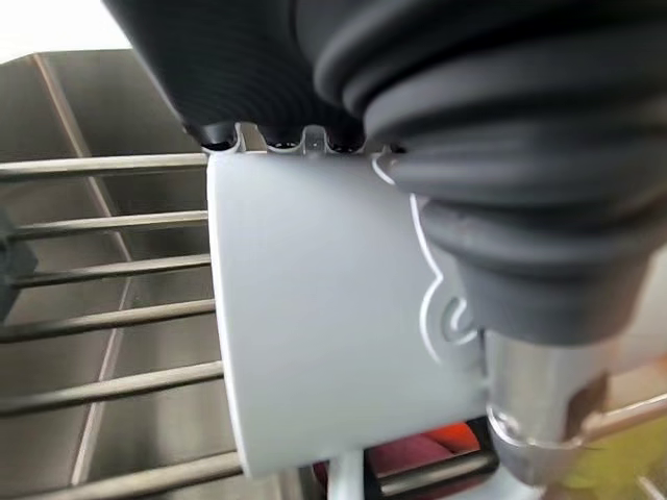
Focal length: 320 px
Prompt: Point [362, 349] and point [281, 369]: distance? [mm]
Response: Just about 21 mm.

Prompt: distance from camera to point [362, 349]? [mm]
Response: Approximately 83 mm.

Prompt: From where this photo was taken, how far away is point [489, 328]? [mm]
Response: Looks like 73 mm.

